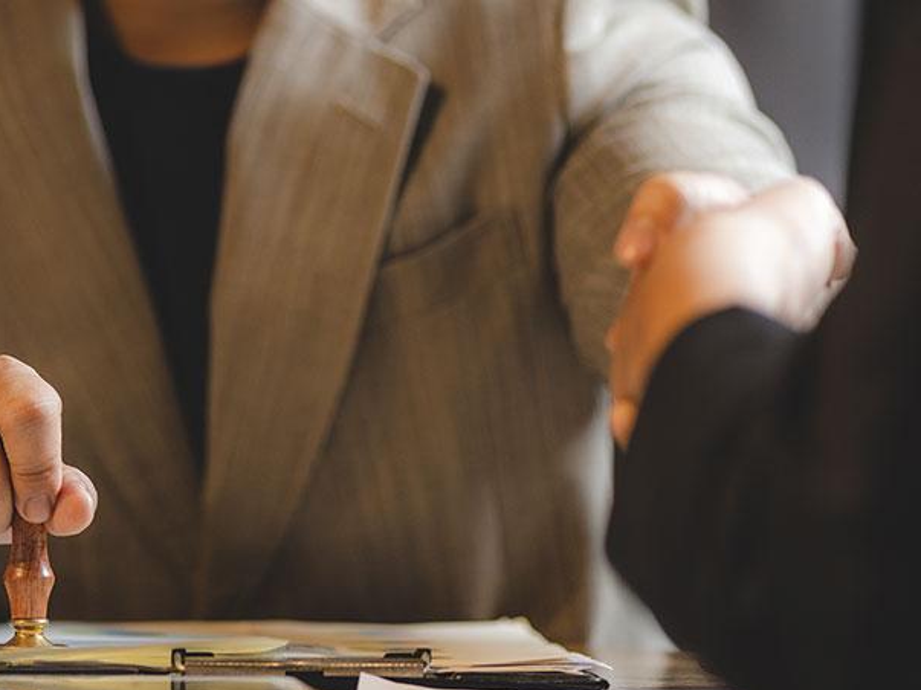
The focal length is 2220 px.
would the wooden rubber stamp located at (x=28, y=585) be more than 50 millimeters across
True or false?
False.
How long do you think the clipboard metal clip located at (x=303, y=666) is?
104 millimeters.
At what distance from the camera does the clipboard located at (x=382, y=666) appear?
889 millimeters.
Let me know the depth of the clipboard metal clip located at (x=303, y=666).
884 millimeters.
